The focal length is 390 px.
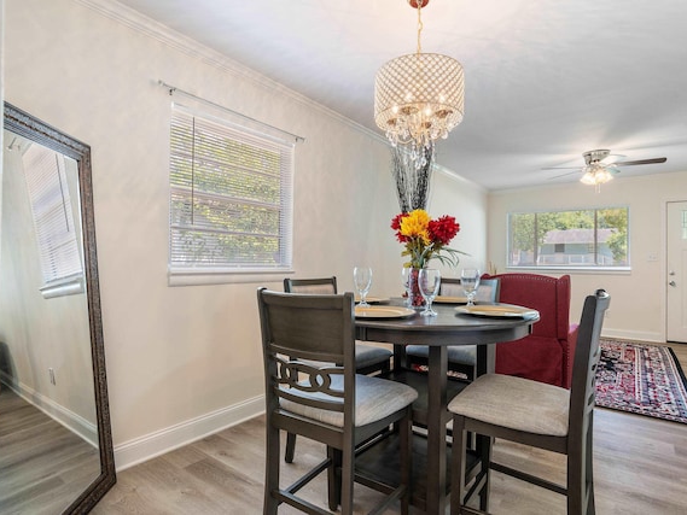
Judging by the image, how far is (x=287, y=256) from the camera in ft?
10.3

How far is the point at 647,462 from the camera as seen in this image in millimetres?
2116

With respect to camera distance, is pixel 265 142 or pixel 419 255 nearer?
pixel 419 255

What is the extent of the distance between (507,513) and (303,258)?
2184mm

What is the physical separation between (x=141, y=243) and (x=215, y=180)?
2.17 ft

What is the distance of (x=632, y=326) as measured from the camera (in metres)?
5.77

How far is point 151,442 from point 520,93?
11.6 feet

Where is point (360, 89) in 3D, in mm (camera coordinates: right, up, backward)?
(136, 1320, -3063)

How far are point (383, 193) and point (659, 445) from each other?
3047 mm

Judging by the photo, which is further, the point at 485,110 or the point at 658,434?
the point at 485,110

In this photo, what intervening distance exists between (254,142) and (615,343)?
18.2ft

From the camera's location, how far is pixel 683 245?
5.42 meters

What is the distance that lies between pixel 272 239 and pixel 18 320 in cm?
171

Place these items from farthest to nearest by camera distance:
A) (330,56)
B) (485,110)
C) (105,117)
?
(485,110) → (330,56) → (105,117)

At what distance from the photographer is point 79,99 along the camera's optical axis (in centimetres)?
201

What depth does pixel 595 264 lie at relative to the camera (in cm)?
618

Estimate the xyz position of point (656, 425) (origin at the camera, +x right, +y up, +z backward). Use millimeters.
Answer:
(2164, -1161, -2607)

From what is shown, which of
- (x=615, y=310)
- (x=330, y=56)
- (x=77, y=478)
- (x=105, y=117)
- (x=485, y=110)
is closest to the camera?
(x=77, y=478)

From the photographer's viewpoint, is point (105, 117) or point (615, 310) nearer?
point (105, 117)

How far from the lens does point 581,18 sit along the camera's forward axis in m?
2.11

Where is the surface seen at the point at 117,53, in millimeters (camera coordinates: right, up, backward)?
(-1214, 1101, -2158)

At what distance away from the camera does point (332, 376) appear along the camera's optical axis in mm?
1747

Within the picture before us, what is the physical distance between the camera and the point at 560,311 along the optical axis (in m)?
2.77
